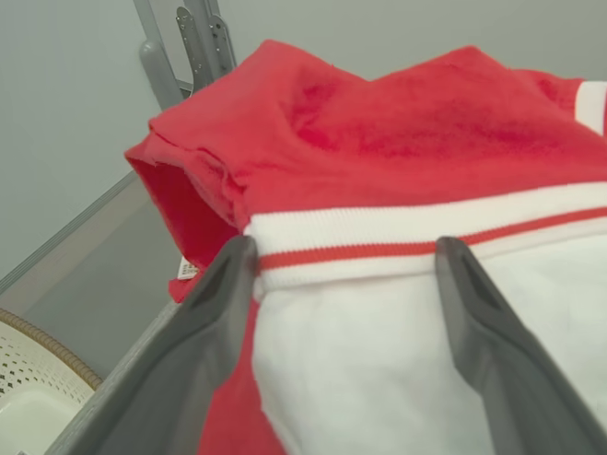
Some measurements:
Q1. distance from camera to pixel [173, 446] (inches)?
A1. Pixel [173, 446] sits about 2.7 in away.

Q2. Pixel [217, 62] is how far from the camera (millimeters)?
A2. 681 mm or so.

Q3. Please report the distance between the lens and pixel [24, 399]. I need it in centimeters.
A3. That's 51.1 cm.

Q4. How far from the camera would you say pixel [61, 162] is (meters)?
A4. The depth is 0.596 m.

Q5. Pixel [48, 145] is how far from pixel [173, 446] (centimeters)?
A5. The distance is about 60.2 cm.

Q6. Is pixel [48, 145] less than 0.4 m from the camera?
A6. no

